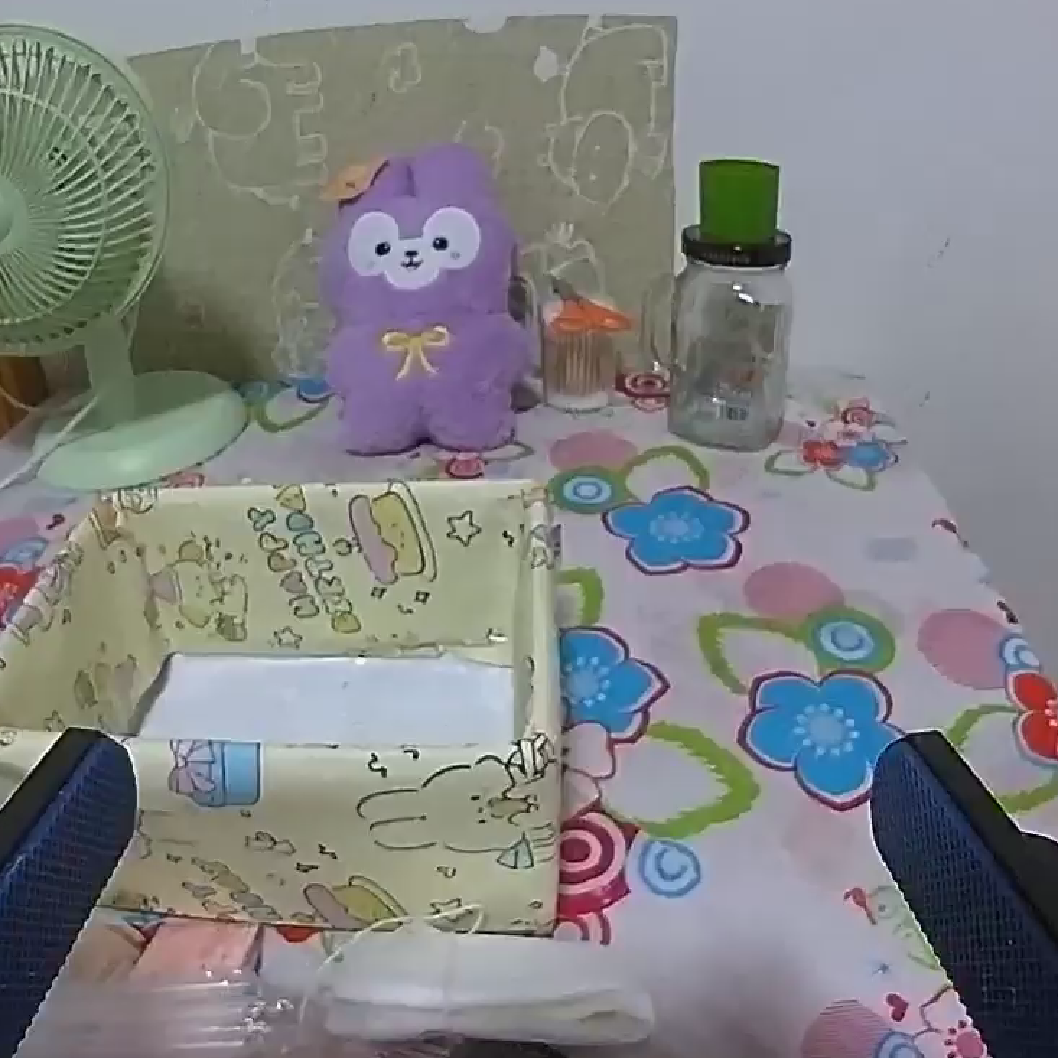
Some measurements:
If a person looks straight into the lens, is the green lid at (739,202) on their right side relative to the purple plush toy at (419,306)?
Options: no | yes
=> no
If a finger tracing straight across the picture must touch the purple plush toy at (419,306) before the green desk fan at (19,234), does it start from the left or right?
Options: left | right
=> right
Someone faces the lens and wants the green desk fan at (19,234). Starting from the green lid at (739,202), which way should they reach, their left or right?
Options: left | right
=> right
